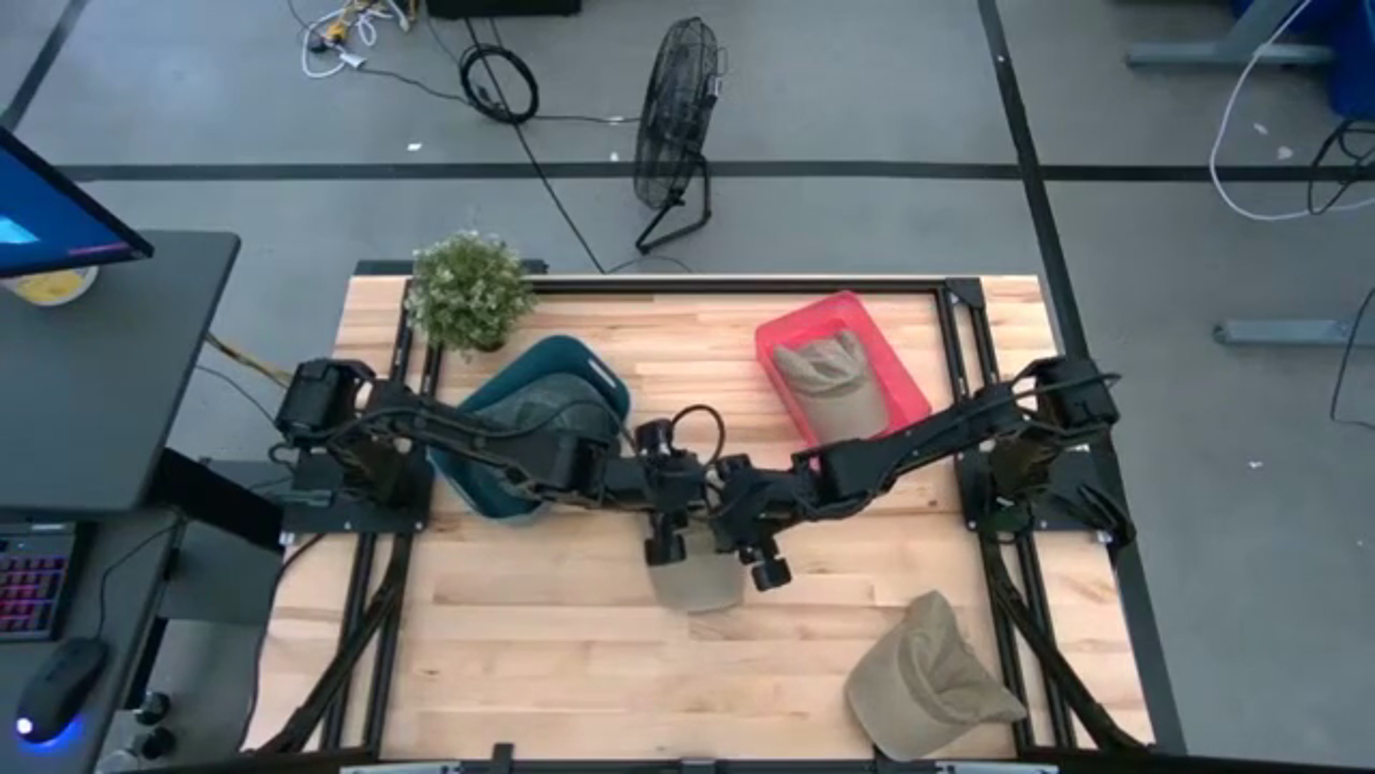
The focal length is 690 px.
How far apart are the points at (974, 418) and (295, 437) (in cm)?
67.5
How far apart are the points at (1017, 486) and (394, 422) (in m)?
0.756
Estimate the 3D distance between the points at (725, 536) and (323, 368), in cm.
48.3
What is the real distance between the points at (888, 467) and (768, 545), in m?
0.225
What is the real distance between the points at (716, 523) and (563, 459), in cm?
22.5
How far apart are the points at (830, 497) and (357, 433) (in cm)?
50.7
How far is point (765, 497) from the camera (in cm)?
77.0
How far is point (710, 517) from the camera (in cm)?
86.5
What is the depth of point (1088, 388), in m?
0.672
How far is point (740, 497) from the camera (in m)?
0.793
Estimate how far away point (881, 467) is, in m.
0.752
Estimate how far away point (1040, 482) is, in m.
0.887
